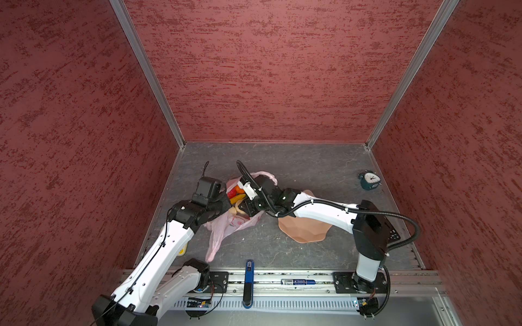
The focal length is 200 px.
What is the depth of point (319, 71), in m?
0.91
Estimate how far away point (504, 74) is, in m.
0.56
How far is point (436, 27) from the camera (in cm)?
76.4
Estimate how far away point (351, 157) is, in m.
1.18
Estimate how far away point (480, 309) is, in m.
0.62
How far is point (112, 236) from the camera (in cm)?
71.5
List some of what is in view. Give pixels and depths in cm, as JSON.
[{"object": "small teal alarm clock", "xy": [370, 180], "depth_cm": 101.9}, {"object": "blue black handheld tool", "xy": [247, 302], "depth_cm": 67.2}]
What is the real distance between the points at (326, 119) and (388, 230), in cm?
75.1
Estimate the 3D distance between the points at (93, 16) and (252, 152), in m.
0.84
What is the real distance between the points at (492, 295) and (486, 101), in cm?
59.0
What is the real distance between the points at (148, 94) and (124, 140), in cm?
28.9
